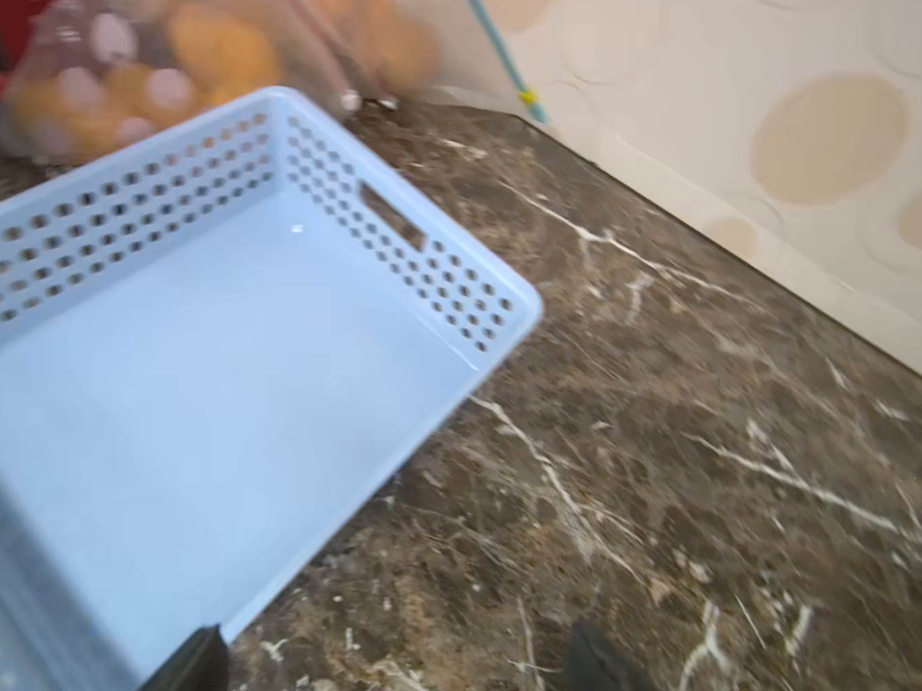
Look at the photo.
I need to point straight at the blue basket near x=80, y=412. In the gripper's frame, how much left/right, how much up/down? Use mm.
left: 200 mm and down: 54 mm
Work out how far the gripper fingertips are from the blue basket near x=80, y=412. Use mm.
280 mm
